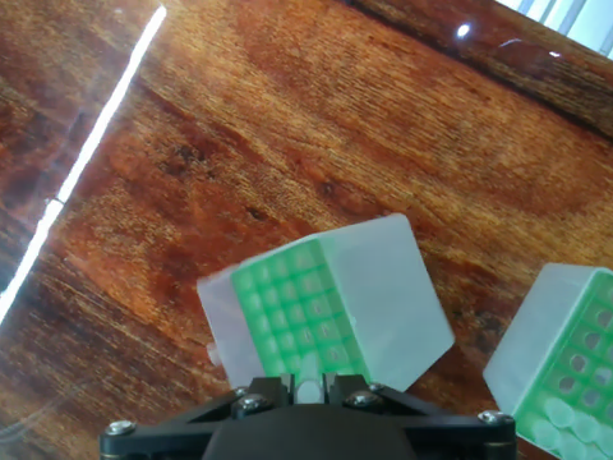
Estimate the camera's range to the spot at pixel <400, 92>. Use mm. 520
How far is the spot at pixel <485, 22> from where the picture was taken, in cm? 51.1
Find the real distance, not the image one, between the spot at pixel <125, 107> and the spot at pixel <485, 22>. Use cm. 34.0
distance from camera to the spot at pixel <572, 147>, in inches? 19.8
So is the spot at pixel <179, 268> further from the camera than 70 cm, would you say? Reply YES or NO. NO
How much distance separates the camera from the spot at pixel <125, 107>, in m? 0.551
